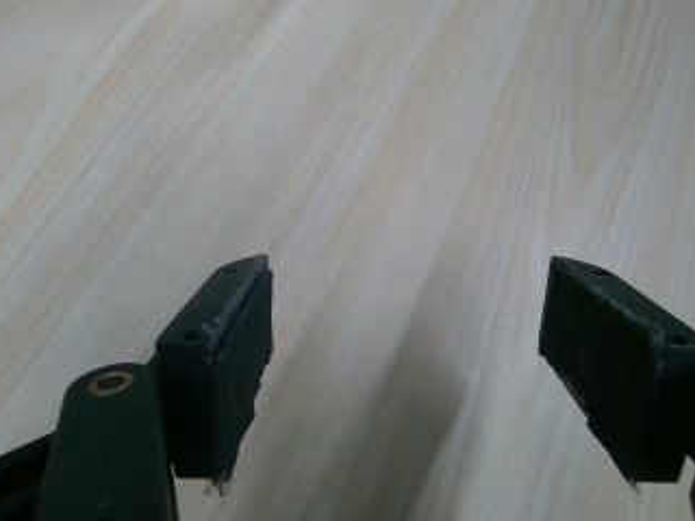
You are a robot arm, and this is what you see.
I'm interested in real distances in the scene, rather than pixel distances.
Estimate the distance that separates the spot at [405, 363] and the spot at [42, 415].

From the spot at [405, 363] to the spot at [42, 415] it is 3.6 inches.

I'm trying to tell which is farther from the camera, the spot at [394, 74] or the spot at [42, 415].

For the spot at [394, 74] versus the spot at [42, 415], the deeper object is the spot at [394, 74].

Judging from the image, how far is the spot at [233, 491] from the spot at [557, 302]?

The estimated distance from the spot at [557, 302] to the spot at [233, 491] is 3.4 inches.

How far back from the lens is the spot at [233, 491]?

The spot at [233, 491] lies at roughly 4.5 inches from the camera.

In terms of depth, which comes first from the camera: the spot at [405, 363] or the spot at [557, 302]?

In the depth comparison of the spot at [405, 363] and the spot at [557, 302], the closer one is the spot at [557, 302].

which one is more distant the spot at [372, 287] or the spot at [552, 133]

Of the spot at [372, 287] and the spot at [552, 133], the more distant from the viewpoint is the spot at [552, 133].

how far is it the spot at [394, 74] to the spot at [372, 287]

From the spot at [394, 74] to the spot at [372, 287] it is 3.1 inches.

